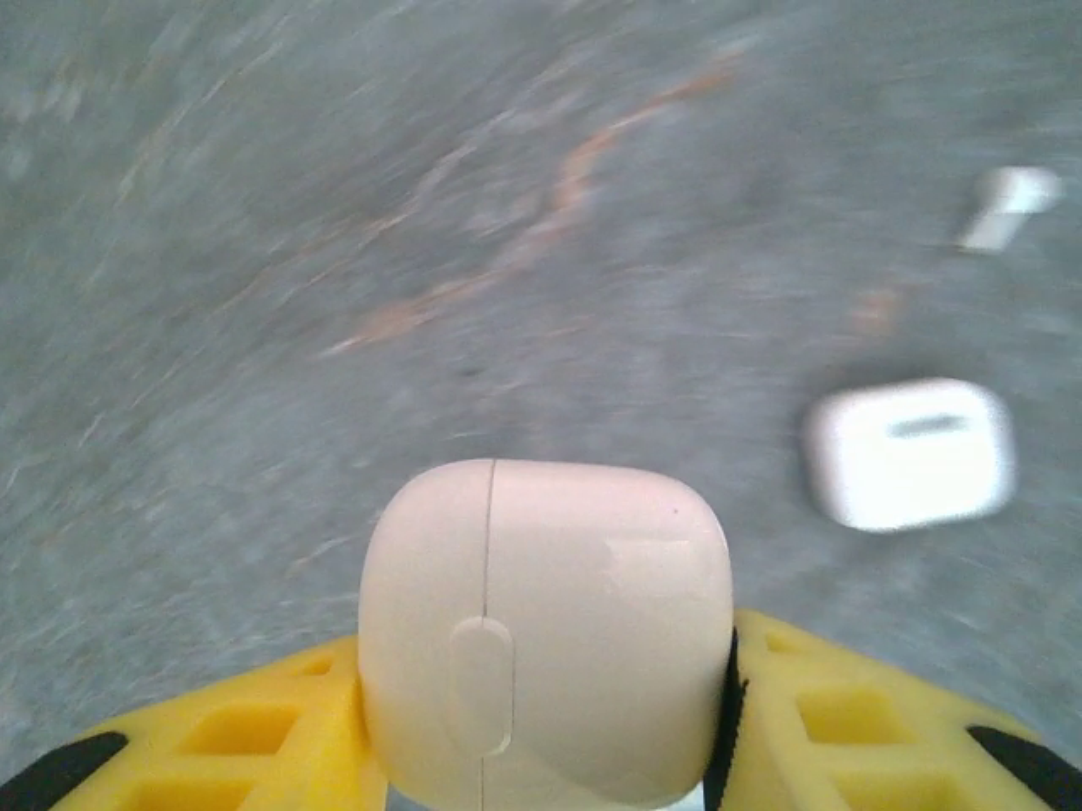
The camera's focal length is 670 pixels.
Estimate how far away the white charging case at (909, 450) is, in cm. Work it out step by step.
True size ~ 4.5 cm
Edges: (899, 385), (922, 525)
Apparent size = sqrt((922 - 899)**2 + (525 - 385)**2) = 142 px
Distance = focal length * true size / apparent size = 670 * 4.5 / 142 = 21.2 cm
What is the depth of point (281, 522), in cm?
20.7
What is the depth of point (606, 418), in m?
0.218
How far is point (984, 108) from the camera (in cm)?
23.9
